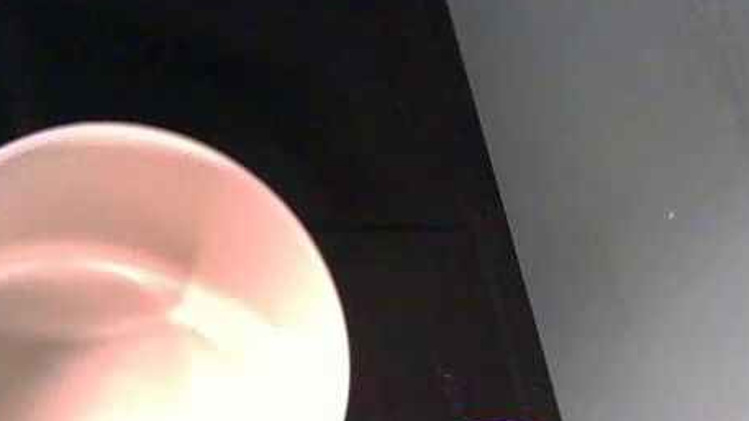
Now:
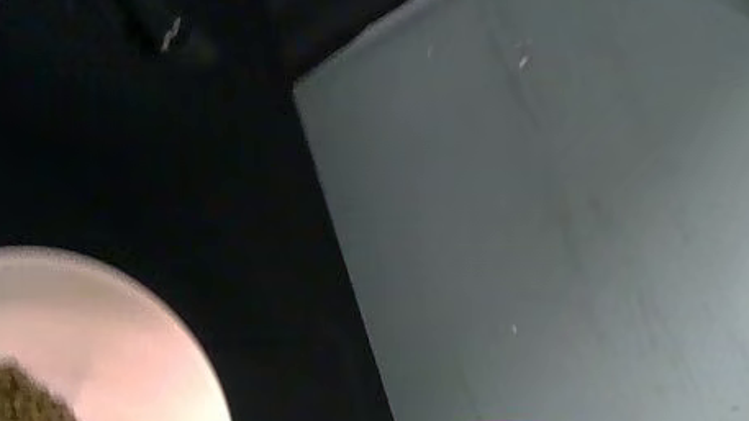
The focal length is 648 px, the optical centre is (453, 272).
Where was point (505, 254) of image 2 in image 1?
[663, 130]
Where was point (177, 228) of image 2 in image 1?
[296, 97]
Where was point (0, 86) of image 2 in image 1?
out of view
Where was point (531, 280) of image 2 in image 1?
[692, 160]
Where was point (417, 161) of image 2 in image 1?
[565, 21]
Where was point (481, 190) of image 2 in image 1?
[638, 54]
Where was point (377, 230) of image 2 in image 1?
[519, 101]
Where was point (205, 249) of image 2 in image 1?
[326, 121]
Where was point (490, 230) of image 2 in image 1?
[647, 101]
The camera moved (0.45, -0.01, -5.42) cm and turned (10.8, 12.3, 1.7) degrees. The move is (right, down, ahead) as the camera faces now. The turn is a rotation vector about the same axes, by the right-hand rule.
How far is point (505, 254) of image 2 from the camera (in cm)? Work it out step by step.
Match in image 1: (663, 130)
Lens distortion: small
Without the rotation = (663, 130) rotated by (-10.8, -12.3, -1.7) degrees = (512, 254)
Shift in x = 512 − 505 = 7 px, too small to triangulate
Depth ≈ 82.3 cm
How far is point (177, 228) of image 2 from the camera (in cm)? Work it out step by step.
Match in image 1: (296, 97)
Lens distortion: small
Without the rotation = (296, 97) rotated by (-10.8, -12.3, -1.7) degrees = (142, 222)
Shift in x = 142 − 177 = -35 px
Pixels from centre = 142 − 453 = -311 px
Depth = (focal length × move right − pixels from centre × move ahead) / shift = (648 × 0.45 − (-311) × (-5.42)) / (-35) = (291.6 − 1685.62) / (-35) = -1394.02 / (-35) = 39.8 cm
